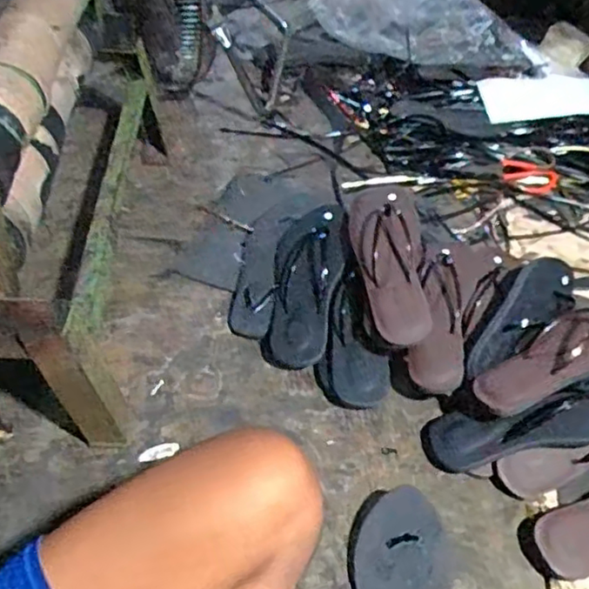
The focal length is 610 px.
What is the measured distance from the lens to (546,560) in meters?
0.661

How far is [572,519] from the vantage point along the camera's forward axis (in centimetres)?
67.7

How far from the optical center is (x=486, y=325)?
2.583 ft

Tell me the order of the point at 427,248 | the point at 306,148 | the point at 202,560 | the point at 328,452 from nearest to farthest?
the point at 202,560, the point at 328,452, the point at 427,248, the point at 306,148

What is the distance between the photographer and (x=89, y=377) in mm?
653

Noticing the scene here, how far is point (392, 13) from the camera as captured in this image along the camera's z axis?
137.7 cm

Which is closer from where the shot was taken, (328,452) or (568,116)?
(328,452)

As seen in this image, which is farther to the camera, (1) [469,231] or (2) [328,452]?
(1) [469,231]

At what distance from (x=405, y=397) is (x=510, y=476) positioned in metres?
0.154

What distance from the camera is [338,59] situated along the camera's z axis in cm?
137.8

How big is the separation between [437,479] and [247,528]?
361mm

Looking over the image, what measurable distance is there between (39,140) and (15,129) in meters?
0.113

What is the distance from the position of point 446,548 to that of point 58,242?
73.4 centimetres

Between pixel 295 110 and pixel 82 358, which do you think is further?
pixel 295 110

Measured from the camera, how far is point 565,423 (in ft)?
2.298

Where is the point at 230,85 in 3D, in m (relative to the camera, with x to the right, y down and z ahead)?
(-0.143, -0.467, 1.368)

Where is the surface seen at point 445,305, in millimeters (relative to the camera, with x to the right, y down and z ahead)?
(204, 15, 828)

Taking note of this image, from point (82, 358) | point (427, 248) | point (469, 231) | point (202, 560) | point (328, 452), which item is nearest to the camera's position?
point (202, 560)

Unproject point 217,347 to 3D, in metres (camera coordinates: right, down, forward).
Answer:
(-0.105, 0.073, 0.849)

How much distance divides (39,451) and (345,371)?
384 millimetres

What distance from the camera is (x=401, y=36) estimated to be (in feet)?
4.649

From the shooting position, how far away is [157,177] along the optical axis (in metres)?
1.129

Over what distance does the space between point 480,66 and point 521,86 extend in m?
0.095
